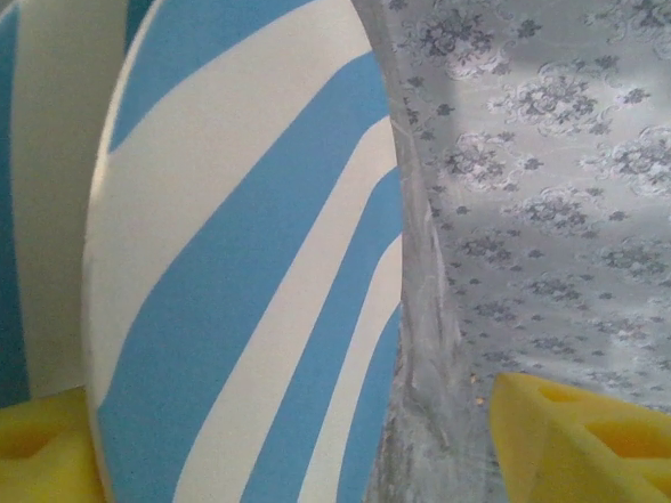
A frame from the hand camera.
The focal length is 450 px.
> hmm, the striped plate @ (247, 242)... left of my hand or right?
left
